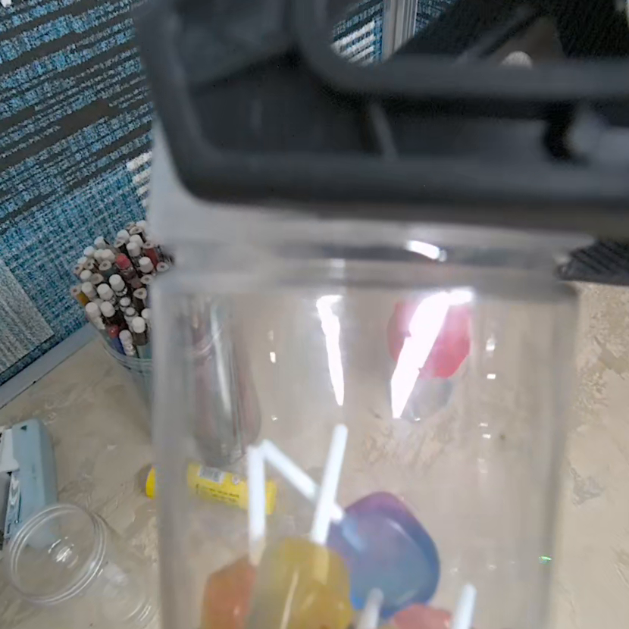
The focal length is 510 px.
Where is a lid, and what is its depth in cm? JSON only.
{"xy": [56, 547], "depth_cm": 28.7}
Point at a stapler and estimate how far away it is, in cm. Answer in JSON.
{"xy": [20, 487], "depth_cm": 39.4}
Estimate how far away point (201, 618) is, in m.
0.06
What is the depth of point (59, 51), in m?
0.41
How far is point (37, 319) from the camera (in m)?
0.50
